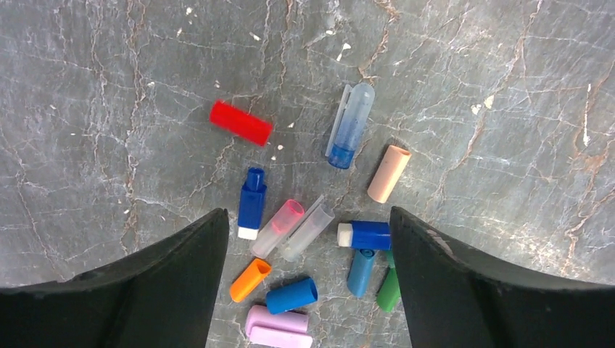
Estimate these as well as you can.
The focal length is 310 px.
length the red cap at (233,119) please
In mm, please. 31 millimeters or so.
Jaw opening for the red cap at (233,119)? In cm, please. It measures about 1.2 centimeters.
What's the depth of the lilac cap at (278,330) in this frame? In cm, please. It's 20.4 centimeters away.
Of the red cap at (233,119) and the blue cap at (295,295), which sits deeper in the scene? The blue cap is more distant.
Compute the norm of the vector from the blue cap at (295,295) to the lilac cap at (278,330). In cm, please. About 3.0 centimeters, straight-line.
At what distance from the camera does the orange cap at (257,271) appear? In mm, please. I'd estimate 193 millimeters.
